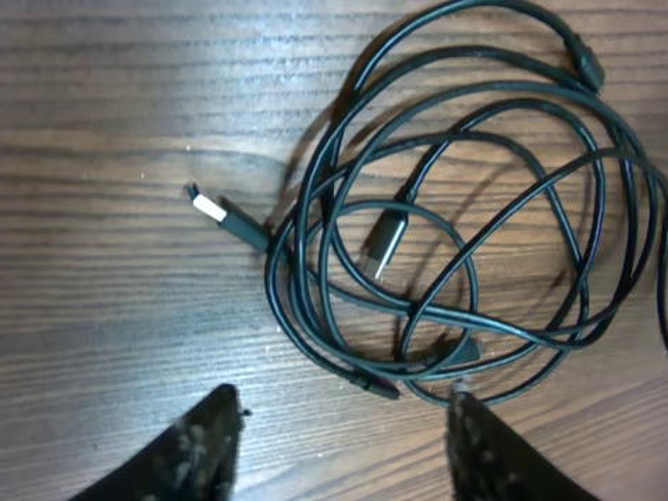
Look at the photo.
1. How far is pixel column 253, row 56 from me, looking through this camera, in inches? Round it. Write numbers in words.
Seven inches
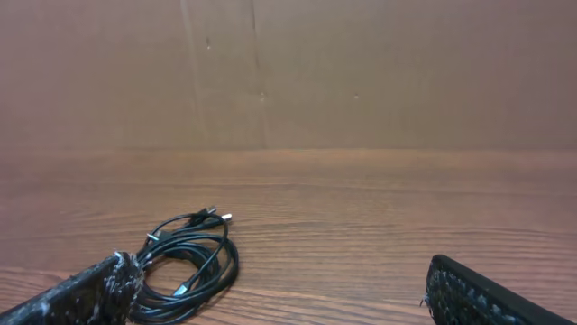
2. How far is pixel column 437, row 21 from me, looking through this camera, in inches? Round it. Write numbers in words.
Twenty inches
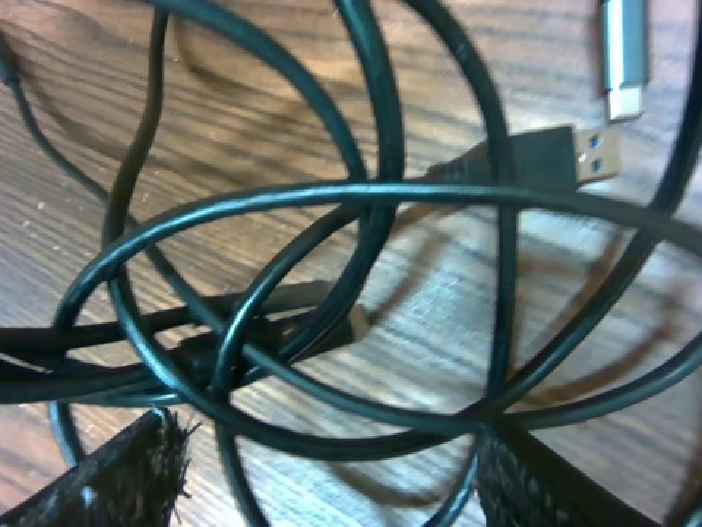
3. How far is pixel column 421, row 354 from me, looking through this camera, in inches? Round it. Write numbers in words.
Five inches
